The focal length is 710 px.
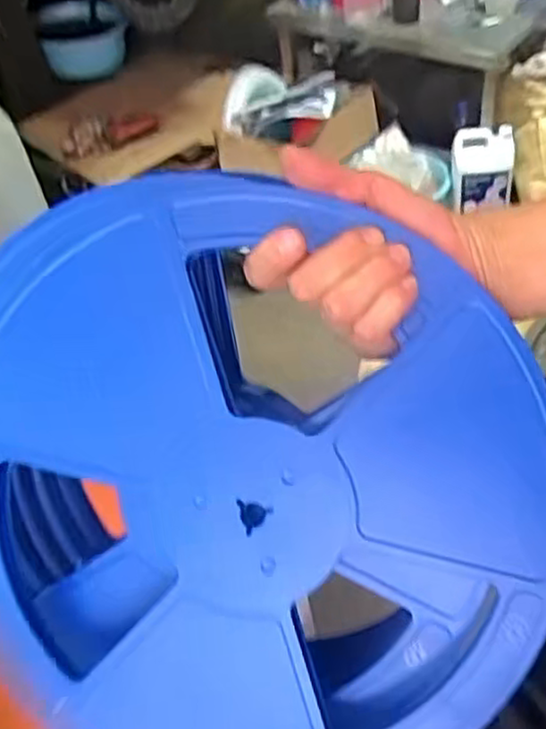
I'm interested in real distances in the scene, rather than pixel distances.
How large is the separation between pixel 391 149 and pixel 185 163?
0.667 meters

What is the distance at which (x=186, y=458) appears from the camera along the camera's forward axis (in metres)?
0.372

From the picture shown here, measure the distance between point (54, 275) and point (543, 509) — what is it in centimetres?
27.3

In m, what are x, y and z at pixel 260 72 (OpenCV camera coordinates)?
(-0.010, -0.849, 2.390)

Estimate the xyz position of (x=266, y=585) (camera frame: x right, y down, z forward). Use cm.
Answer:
(-0.3, 11.6, 36.0)

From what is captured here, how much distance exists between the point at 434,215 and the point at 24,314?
214 mm

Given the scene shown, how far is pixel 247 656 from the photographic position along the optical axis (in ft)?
1.175

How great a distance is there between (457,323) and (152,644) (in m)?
0.231

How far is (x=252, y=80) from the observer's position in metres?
2.341

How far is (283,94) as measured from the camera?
2297 mm

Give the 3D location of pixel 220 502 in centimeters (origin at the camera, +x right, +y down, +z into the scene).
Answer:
(-2.6, 7.3, 36.7)

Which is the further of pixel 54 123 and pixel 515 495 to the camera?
pixel 54 123

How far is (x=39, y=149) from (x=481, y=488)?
2287 millimetres

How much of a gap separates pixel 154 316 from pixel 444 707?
0.822 ft

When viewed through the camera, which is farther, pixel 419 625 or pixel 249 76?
pixel 249 76

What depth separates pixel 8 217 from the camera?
2.166m

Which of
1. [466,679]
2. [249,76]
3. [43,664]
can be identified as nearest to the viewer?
[466,679]

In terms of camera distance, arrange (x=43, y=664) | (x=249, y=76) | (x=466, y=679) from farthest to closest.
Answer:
(x=249, y=76) → (x=43, y=664) → (x=466, y=679)

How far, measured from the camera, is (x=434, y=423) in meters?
0.355

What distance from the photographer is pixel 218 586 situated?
36.5 centimetres

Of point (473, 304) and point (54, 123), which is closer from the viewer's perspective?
point (473, 304)

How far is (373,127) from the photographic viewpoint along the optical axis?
2323mm

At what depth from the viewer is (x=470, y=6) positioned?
7.671ft
